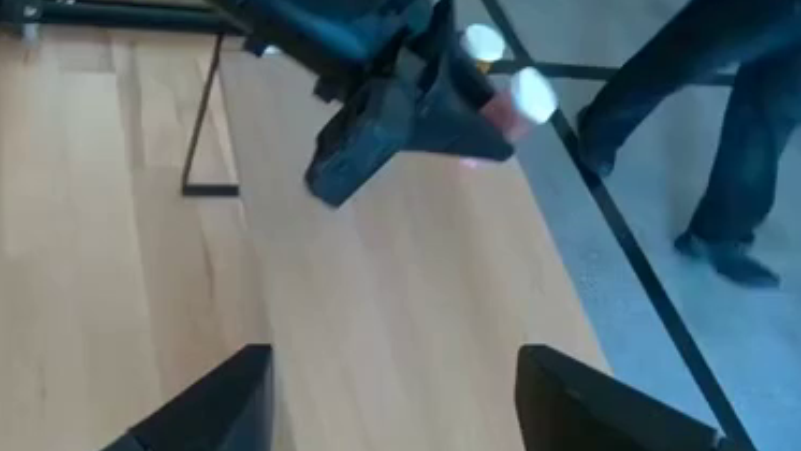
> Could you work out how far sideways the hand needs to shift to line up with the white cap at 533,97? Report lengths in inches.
3.8 to the right
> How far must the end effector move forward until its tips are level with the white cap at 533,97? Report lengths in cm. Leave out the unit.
26.2
